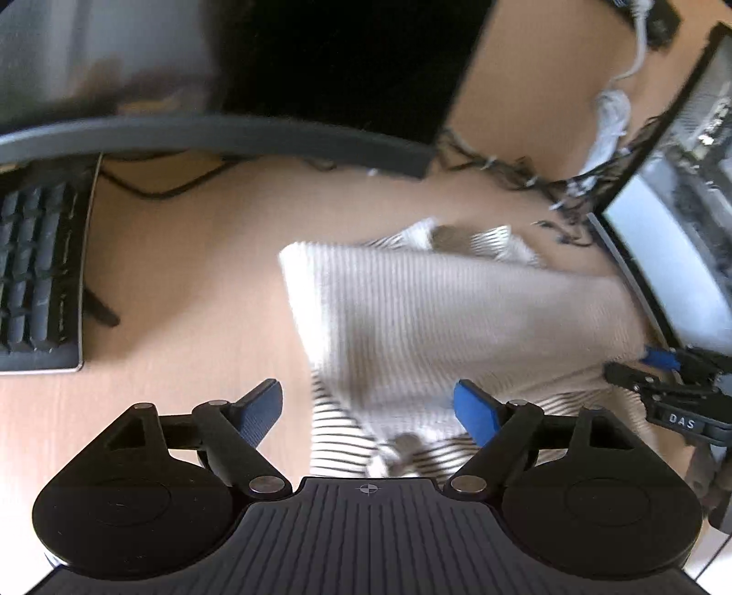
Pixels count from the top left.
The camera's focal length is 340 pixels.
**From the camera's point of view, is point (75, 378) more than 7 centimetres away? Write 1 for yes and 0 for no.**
1

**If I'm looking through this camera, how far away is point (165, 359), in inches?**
Around 6.5 inches

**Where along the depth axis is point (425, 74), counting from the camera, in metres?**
Around 0.132 metres

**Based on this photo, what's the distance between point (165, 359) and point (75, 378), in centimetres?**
Around 6.0 centimetres

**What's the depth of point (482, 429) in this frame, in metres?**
Around 0.108 metres

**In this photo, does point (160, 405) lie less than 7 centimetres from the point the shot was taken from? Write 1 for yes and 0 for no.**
0

